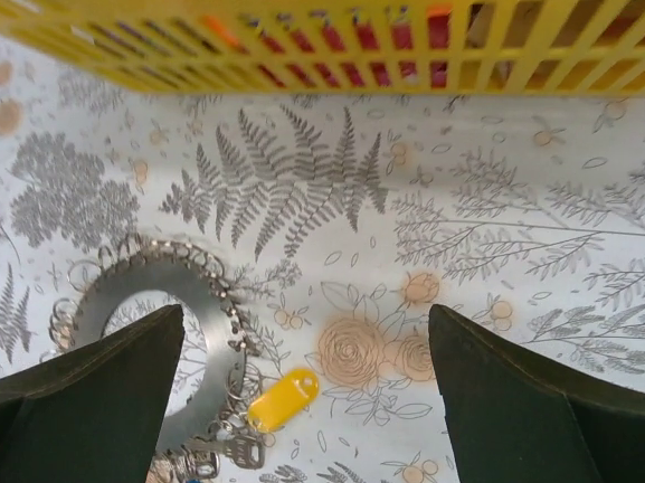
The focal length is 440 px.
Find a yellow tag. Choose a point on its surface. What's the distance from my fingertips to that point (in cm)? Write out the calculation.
Where the fingertips would meet: at (303, 316), depth ≈ 14.9 cm
Yellow tag: at (283, 400), depth ≈ 26.9 cm
Ahead = object depth − fingertip depth = 26.9 − 14.9 = 12.0 cm
Right of the fingertips ≈ -1.4 cm
Down from the fingertips ≈ 6.7 cm
Total distance = √(ahead² + right² + down²) = √(12.0² + (-1.4)² + 6.7²) = 13.8 cm
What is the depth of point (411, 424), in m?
0.251
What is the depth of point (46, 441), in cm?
7.3
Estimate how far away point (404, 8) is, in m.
0.166
